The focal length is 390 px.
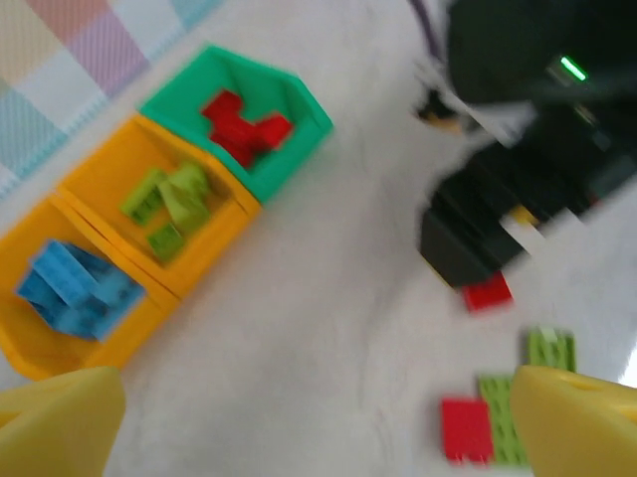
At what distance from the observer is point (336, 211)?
1.346 feet

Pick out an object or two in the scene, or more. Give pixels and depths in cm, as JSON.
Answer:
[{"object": "loose bricks", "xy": [466, 429], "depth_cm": 27.0}, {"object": "bins", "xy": [299, 149], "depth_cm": 41.1}]

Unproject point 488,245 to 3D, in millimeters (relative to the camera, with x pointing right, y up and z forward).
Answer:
(97, -3, 214)

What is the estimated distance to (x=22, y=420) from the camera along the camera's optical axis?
65 millimetres

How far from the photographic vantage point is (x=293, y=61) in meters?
0.536

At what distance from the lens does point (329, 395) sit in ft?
1.077

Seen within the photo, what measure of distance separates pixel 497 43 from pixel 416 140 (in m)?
0.306

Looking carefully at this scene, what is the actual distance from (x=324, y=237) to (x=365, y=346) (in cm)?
11.7

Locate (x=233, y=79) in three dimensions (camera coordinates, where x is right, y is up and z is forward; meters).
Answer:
(-0.097, 0.195, 0.475)

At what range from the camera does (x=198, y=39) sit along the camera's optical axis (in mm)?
609

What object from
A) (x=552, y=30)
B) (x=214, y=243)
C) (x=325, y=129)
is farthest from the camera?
(x=325, y=129)

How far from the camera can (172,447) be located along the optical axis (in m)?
0.334

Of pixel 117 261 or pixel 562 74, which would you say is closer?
pixel 562 74

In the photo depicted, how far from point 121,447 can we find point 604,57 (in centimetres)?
42.0

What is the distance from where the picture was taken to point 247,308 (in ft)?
1.248

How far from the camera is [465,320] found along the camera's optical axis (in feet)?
1.094

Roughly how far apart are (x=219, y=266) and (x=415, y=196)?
0.706ft

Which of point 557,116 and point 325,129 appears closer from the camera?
point 557,116
